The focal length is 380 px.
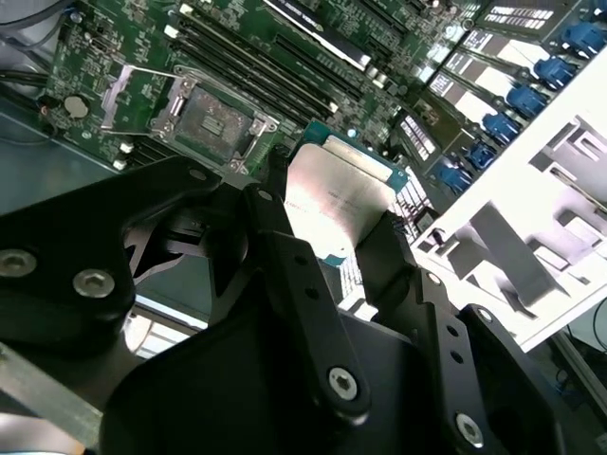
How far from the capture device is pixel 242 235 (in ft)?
0.340

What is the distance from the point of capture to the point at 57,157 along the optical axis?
339 millimetres

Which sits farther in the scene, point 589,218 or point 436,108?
point 589,218

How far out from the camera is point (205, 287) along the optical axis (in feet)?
1.060

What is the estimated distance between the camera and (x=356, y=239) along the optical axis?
155 millimetres

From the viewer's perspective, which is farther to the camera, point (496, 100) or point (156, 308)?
point (156, 308)

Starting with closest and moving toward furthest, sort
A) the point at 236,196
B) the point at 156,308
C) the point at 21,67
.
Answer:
the point at 236,196, the point at 156,308, the point at 21,67

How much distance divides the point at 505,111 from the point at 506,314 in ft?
1.236

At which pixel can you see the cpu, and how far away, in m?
[334,203], 0.146 m

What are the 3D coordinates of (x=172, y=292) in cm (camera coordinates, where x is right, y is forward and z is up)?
(-10.1, 29.4, -5.2)

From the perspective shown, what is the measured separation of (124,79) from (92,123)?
97 mm

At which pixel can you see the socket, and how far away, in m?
(213, 124), 0.352 m

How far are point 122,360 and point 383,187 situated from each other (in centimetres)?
10.7

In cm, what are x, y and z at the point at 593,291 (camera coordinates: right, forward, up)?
(38.6, 49.3, -8.7)

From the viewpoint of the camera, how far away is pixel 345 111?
1.133 feet

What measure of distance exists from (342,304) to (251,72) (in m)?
0.211

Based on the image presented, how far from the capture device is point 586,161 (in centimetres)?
38.5

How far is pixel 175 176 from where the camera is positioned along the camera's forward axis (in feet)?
0.325

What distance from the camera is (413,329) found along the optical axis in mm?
97
